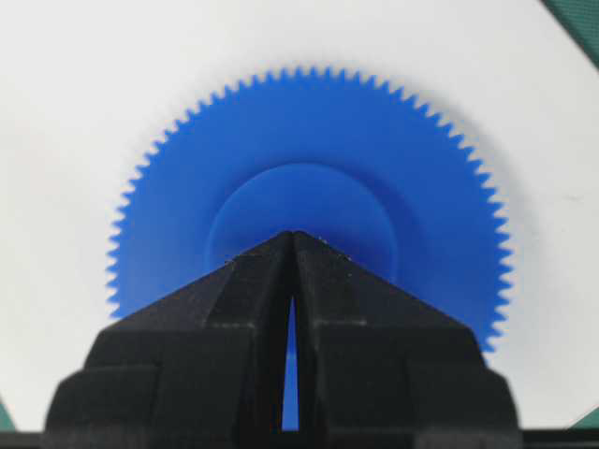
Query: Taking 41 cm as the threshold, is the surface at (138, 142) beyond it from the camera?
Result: No.
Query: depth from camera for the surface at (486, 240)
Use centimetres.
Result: Estimated at 17.6 cm.
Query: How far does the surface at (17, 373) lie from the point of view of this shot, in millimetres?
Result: Close to 208 mm.
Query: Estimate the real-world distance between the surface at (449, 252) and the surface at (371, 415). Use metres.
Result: It comes to 0.116 m.
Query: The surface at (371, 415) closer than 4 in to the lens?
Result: Yes.
